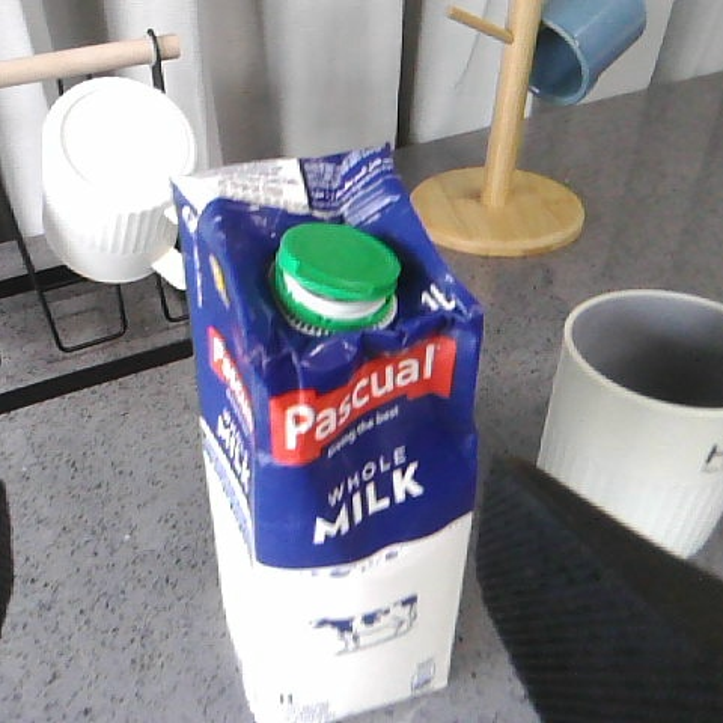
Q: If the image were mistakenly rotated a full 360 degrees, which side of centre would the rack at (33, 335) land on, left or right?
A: left
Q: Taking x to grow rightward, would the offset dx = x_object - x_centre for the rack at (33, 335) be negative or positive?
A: negative
